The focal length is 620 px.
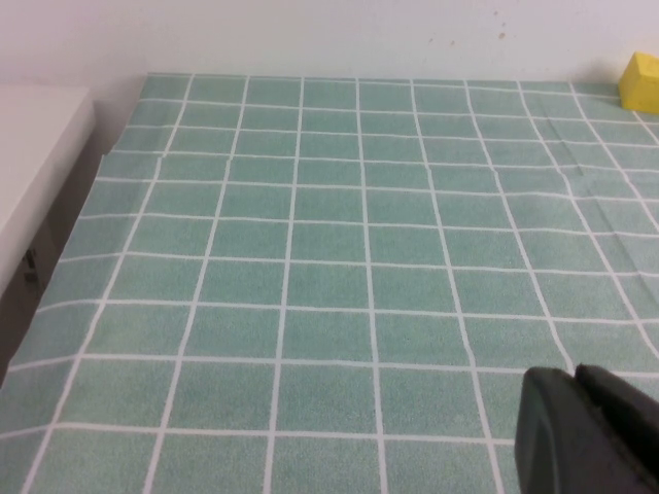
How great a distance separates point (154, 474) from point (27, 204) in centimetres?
23.9

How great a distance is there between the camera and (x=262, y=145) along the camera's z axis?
0.515 m

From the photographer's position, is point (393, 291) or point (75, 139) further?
point (75, 139)

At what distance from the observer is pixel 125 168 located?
1.565 feet

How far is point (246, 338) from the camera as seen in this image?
0.360 meters

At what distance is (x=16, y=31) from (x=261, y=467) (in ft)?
1.521

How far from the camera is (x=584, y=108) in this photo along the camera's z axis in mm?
604

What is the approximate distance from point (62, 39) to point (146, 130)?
0.135 meters

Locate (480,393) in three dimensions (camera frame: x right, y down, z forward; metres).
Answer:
(0.081, 0.077, 0.345)

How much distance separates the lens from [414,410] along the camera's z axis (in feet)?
1.095

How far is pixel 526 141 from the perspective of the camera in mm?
549

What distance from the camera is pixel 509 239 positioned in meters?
0.446

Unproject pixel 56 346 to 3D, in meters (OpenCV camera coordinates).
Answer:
(-0.151, 0.051, 0.347)

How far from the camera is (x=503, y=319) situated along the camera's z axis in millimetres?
387

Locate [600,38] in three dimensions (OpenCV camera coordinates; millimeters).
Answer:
(260, -208, 610)

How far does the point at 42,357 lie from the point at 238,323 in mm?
105

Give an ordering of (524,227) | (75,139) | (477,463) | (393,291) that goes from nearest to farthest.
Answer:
(477,463) → (393,291) → (524,227) → (75,139)

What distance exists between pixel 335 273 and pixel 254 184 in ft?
0.367

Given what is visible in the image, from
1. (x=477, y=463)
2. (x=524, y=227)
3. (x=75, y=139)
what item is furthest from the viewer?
(x=75, y=139)

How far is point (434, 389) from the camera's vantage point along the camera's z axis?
34.4 cm

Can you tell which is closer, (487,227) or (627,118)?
(487,227)

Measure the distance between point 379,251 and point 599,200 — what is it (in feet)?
0.627

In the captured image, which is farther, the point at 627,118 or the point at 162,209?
the point at 627,118
